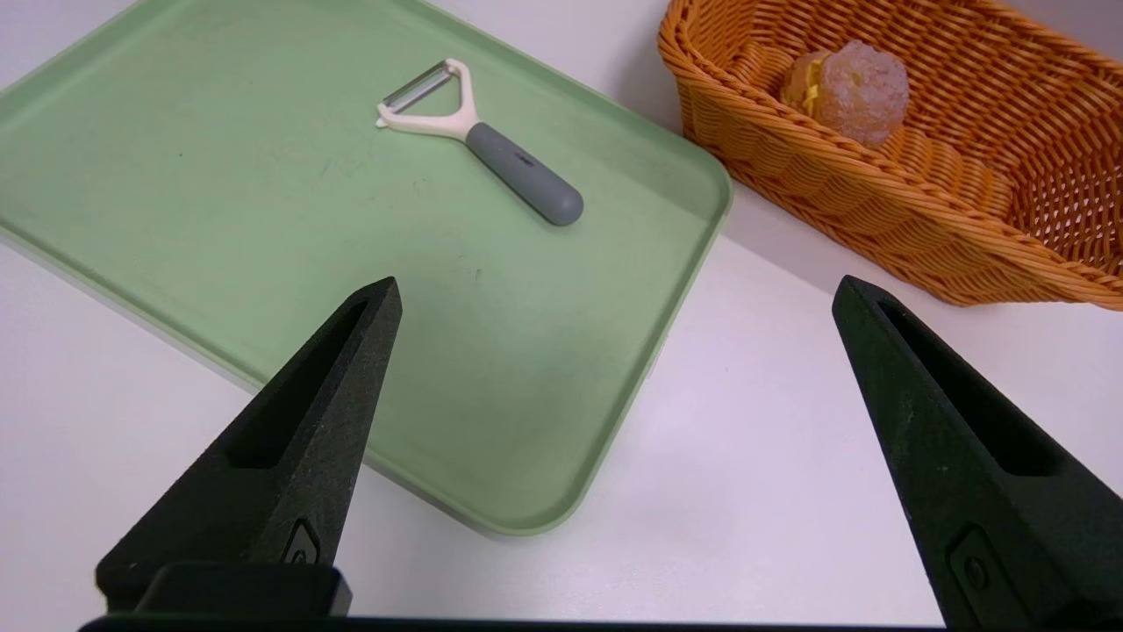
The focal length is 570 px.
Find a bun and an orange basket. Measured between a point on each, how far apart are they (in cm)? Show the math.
Bun: at (855, 88), depth ≈ 34.0 cm
Orange basket: at (877, 211), depth ≈ 32.4 cm
Difference in the image plane ≈ 7.7 cm
Depth difference = 34.0 − 32.4 = 1.6 cm
Distance = √(difference in the image plane² + depth difference²) = √(7.7² + 1.6²) = 7.9 cm
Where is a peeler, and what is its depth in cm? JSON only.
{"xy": [478, 132], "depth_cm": 34.1}
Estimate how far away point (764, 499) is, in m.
0.295
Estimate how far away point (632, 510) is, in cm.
28.3
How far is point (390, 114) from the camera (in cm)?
34.9
